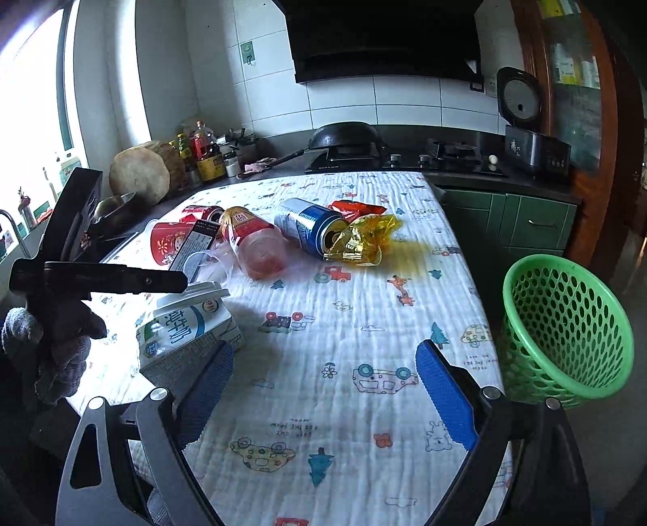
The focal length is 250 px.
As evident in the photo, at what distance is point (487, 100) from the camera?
0.802 meters

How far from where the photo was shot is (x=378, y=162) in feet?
2.692

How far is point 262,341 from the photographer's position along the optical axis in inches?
9.35

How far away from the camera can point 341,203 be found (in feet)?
1.343

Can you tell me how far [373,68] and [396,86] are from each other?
0.148m

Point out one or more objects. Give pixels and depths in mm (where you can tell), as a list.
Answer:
- wok (344, 136): 857 mm
- green mesh basket (566, 324)
- milk carton (182, 332): 202 mm

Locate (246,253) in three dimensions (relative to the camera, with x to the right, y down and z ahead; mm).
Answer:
(-92, -27, 291)

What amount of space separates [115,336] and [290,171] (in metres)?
0.769

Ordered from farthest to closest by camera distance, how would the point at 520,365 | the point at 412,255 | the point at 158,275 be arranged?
the point at 412,255
the point at 520,365
the point at 158,275

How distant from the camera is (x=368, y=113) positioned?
101.9 cm

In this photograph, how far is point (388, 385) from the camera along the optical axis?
0.183 metres

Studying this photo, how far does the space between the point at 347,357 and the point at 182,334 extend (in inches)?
5.96

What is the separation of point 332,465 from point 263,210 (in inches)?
19.39

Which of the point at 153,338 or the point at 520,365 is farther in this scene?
the point at 520,365

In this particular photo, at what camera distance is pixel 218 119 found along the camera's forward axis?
1.125 meters

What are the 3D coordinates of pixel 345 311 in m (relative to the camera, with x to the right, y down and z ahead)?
(0.024, 0.038, 0.257)

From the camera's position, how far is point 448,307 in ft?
0.783

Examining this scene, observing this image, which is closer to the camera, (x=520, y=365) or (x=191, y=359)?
(x=191, y=359)
